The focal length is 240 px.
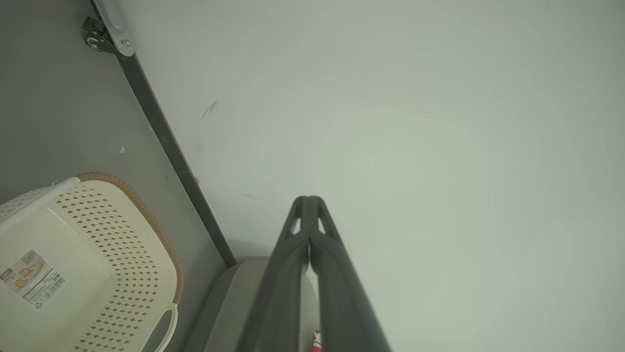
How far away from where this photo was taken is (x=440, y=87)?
493mm

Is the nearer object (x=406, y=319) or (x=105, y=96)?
(x=105, y=96)

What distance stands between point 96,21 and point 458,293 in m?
1.231

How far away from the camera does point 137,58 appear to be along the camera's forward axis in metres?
0.522

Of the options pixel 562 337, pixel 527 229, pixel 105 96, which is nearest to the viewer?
pixel 105 96

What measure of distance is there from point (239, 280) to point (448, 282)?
679mm

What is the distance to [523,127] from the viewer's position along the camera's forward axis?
513 mm

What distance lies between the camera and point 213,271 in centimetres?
79.4

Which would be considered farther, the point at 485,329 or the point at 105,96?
the point at 485,329

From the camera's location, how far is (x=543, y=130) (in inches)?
20.05

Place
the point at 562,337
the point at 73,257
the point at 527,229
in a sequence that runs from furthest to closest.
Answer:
the point at 562,337, the point at 527,229, the point at 73,257

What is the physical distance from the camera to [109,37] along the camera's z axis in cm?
45.1

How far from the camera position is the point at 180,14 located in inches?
18.48

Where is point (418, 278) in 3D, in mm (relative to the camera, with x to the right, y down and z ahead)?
(353, 366, 803)

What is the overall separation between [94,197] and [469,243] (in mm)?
890

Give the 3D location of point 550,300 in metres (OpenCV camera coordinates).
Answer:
(0.825, 0.456, 0.789)

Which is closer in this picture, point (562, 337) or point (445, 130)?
point (445, 130)

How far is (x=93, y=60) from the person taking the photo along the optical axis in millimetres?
464

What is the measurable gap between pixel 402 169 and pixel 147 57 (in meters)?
0.650

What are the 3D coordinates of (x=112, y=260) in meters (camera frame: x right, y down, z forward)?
(-0.386, 0.174, 0.444)

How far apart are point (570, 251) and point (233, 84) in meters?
1.040

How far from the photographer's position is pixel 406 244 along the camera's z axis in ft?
2.392

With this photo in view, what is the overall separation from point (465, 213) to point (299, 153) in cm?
47.5
